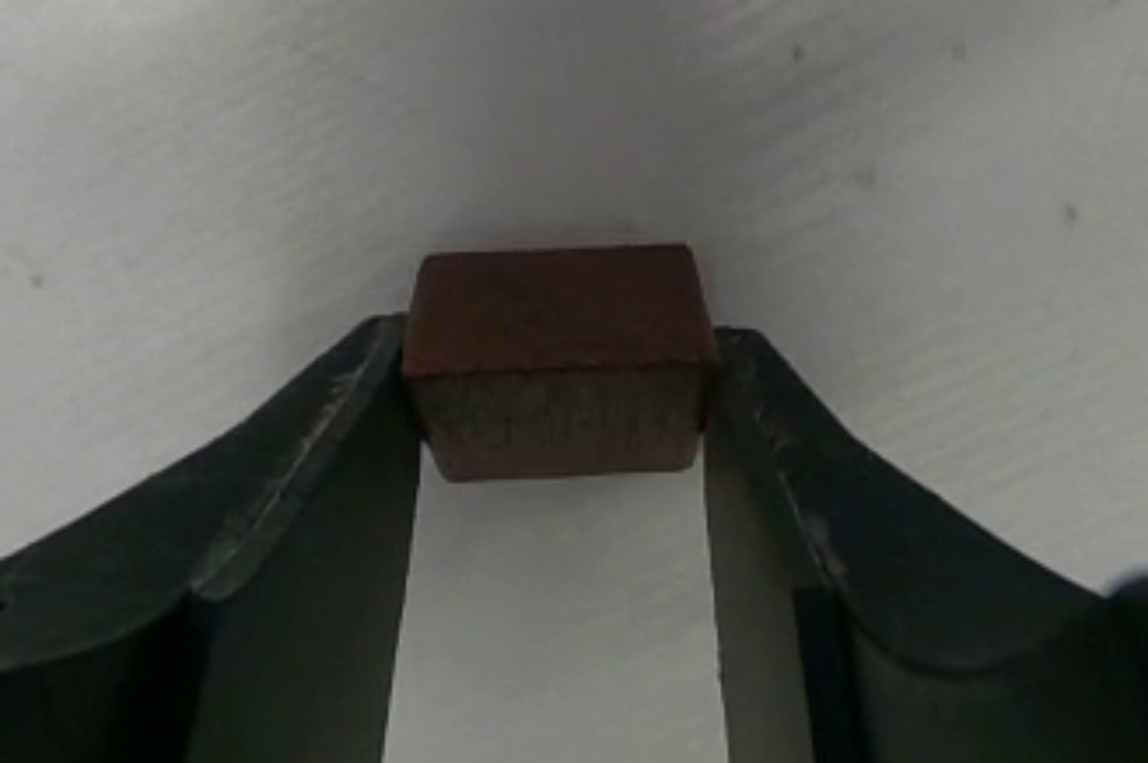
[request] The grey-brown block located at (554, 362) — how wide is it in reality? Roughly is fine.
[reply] approximately 3 cm
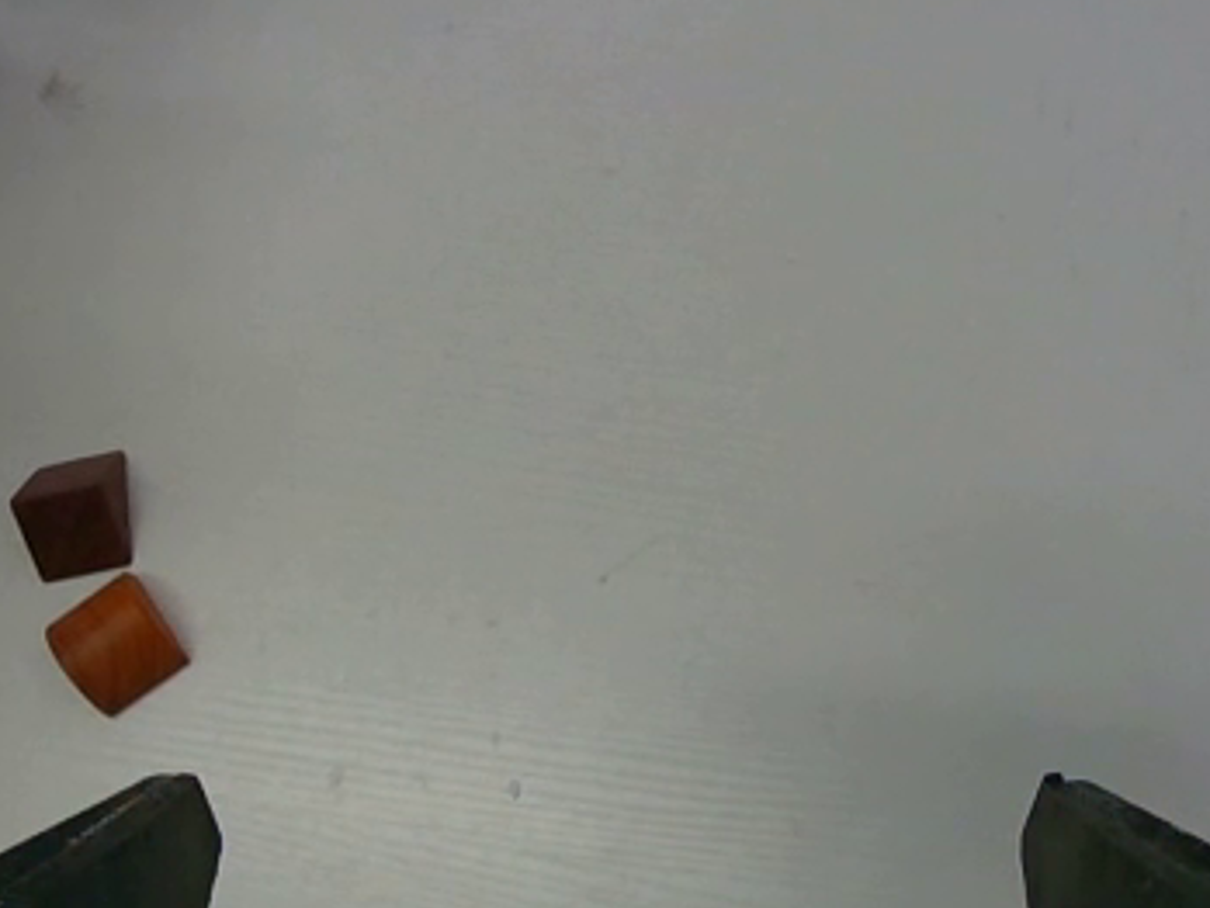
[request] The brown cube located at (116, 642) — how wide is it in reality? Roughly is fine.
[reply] approximately 3 cm
